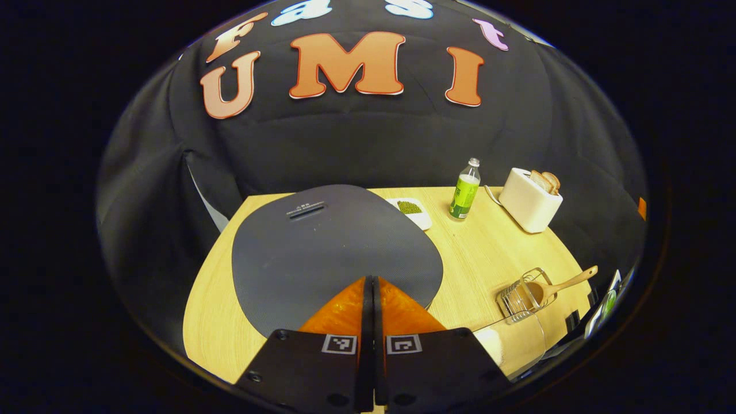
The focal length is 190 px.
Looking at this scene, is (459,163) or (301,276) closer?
(301,276)

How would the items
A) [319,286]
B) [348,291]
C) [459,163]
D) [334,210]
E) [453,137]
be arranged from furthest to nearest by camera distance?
[459,163], [453,137], [334,210], [319,286], [348,291]

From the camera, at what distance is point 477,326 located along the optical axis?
0.221 meters

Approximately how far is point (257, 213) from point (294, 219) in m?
0.058

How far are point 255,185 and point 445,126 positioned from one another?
0.805 metres

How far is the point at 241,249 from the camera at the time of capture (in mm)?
164

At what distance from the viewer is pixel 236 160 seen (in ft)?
1.978

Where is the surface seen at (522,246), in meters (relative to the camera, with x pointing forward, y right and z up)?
(0.375, 0.438, -0.120)

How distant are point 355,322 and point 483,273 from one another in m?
0.374

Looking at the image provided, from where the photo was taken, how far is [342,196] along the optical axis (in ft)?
0.783

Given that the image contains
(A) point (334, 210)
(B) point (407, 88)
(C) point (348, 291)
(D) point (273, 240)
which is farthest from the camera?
(B) point (407, 88)

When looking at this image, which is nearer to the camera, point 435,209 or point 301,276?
point 301,276

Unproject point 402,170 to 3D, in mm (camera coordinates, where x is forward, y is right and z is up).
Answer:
(659, 128, 163)

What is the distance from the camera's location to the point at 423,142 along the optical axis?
58.7cm

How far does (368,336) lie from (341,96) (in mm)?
615

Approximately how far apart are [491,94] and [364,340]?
0.809 metres

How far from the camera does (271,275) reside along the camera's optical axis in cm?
14.6

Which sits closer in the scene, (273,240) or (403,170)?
(273,240)

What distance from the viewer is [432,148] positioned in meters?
0.600

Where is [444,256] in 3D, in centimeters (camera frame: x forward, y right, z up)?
(38.6, 17.7, -12.5)

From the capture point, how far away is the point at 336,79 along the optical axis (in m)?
0.417

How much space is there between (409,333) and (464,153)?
71.8 centimetres

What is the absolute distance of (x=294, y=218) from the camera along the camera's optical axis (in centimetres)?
20.6
